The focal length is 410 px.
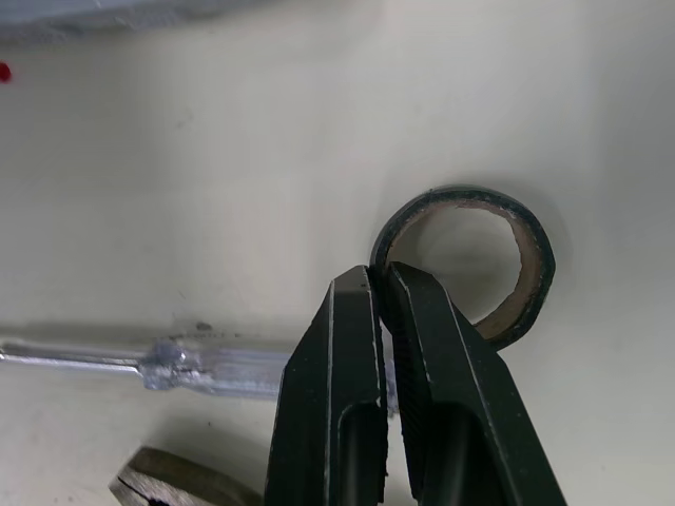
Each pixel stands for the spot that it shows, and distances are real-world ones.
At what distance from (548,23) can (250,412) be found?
0.127 m

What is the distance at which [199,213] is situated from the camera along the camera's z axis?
0.355 ft

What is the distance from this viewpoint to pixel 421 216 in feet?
0.321

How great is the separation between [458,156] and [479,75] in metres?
0.020

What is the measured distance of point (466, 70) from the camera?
3.91 inches

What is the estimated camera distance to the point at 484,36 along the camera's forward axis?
98 millimetres

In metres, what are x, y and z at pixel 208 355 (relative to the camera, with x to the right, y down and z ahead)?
(-0.036, 0.029, 0.116)

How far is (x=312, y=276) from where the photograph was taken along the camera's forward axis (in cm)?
11.1

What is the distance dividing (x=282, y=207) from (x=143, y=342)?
54mm

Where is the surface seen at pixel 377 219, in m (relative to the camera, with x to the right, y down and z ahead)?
(0.010, -0.008, 0.106)

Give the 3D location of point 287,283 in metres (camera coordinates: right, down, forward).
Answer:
(-0.014, 0.008, 0.112)

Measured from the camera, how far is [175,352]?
11.6cm

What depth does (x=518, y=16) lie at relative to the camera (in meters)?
0.097

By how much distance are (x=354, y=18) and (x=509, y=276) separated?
2.82 inches

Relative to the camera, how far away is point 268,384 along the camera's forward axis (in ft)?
0.384

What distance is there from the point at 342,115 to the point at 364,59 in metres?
0.014

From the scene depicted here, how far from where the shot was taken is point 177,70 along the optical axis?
0.097m

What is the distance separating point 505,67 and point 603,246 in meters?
0.051
